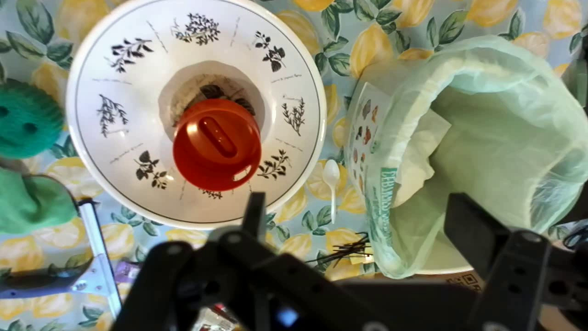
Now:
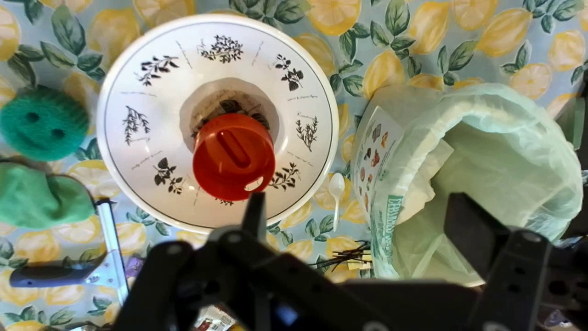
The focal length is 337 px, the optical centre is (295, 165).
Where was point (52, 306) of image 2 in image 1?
[40, 319]
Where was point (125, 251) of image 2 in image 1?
[112, 255]
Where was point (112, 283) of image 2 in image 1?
[102, 290]
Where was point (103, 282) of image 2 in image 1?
[91, 290]
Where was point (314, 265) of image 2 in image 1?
[314, 261]
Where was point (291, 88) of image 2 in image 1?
[274, 69]
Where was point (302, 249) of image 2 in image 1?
[300, 245]
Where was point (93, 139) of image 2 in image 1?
[69, 134]
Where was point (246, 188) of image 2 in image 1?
[234, 179]
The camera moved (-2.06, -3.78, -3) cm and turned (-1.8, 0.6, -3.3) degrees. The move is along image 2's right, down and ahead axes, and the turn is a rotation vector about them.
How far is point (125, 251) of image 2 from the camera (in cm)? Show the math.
Match in image 1: (112, 255)
Lens distortion: small
With the camera's turn undone = (112, 255) rotated by (1.8, -0.6, 3.3) degrees = (104, 234)
Parallax in x = 104 - 125 = -21 px
Pixels from centre = 104 - 295 = -191 px
Depth = (focal length × move right - pixels from centre × move ahead) / parallax = (337 × (-2.06) - (-191) × (-3)) / (-21) = (-694.22 - 573) / (-21) = -1267.22 / (-21) = 60.3 cm
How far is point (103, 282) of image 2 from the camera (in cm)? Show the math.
Match in image 1: (91, 290)
Lens distortion: small
With the camera's turn undone = (91, 290) rotated by (1.8, -0.6, 3.3) degrees = (82, 267)
Parallax in x = 82 - 103 = -21 px
Pixels from centre = 82 - 295 = -213 px
Depth = (focal length × move right - pixels from centre × move ahead) / parallax = (337 × (-2.06) - (-213) × (-3)) / (-21) = (-694.22 - 639) / (-21) = -1333.22 / (-21) = 63.5 cm
